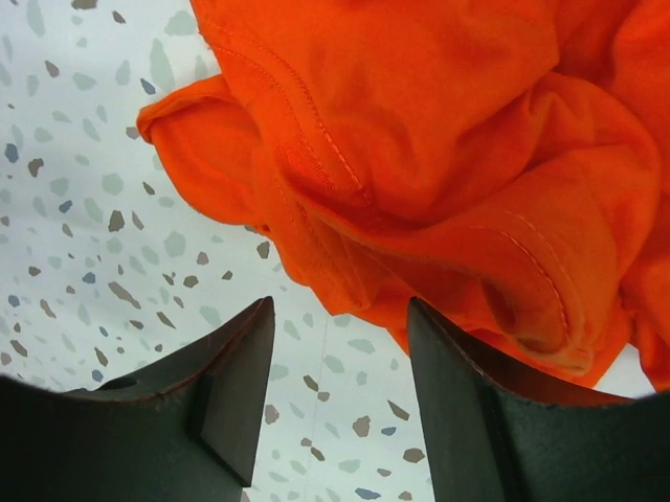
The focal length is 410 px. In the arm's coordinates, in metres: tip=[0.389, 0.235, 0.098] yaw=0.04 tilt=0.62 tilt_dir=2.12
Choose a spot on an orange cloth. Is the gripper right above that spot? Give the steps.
Orange cloth: pixel (459, 154)
Where the gripper would land: (362, 278)
Error right in the image ≈ 0.037 m
Error up in the image ≈ 0.055 m
Image right, in the arm's axes = (cos(yaw), sin(yaw)) = (cos(0.04), sin(0.04)) = (0.999, 0.040)
Image up, in the arm's axes = (-sin(yaw), cos(yaw)) = (-0.040, 0.999)
Move = error right * image right + error up * image up = 0.037 * (0.999, 0.040) + 0.055 * (-0.040, 0.999) = (0.035, 0.056) m
Goal = tip + move = (0.389, 0.235) + (0.035, 0.056) = (0.424, 0.291) m
Distance to move = sqrt(0.035^2 + 0.056^2) = 0.066 m
Lined up (within 0.02 m)? 0.066 >= 0.02, so no
